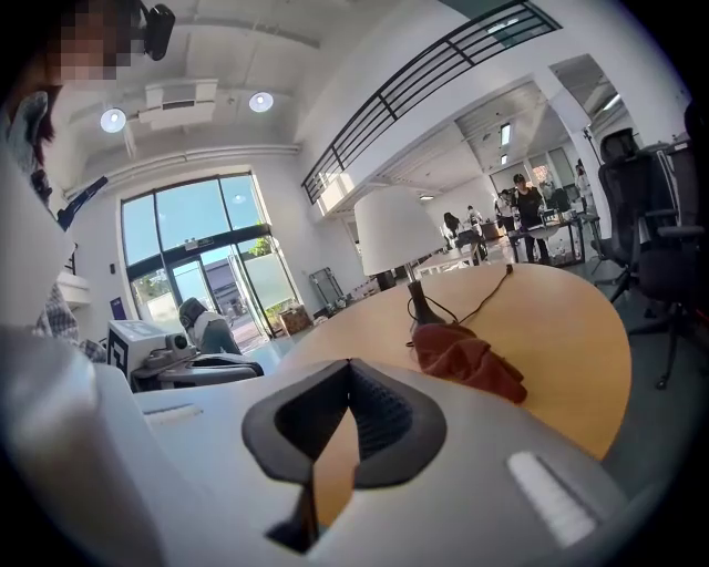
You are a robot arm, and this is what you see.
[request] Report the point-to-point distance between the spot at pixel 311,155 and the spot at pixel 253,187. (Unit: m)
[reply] 1.70 metres
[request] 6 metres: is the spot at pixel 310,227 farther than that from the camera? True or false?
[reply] false
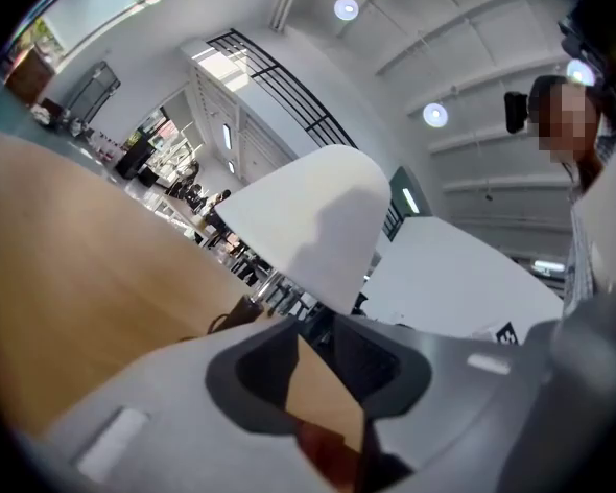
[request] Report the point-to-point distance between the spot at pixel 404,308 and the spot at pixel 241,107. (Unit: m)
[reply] 4.23 metres
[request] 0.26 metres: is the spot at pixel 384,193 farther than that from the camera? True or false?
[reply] false
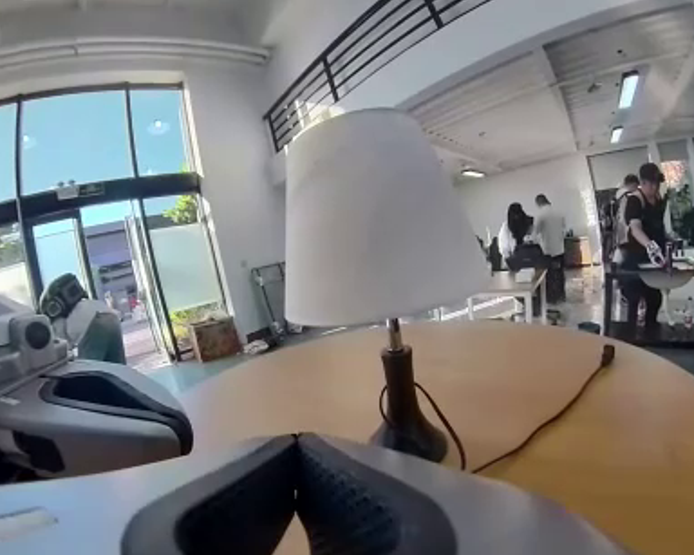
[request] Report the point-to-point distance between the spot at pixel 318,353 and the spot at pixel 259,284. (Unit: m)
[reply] 3.28 metres
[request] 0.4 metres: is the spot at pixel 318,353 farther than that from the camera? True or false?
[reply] true
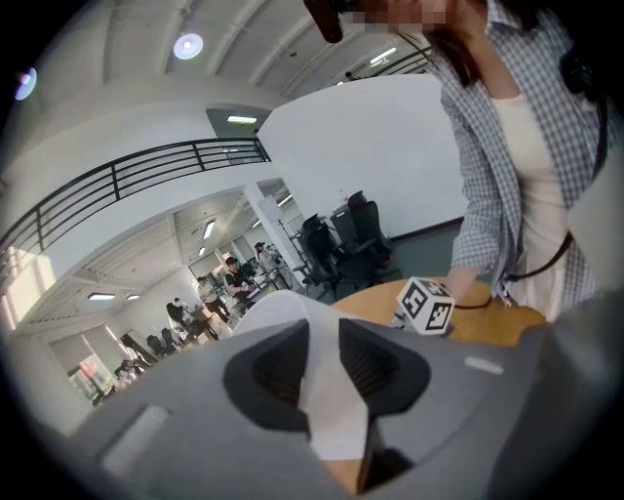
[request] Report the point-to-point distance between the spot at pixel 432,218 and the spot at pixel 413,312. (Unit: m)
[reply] 2.49 metres
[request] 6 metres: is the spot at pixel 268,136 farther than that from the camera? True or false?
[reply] false
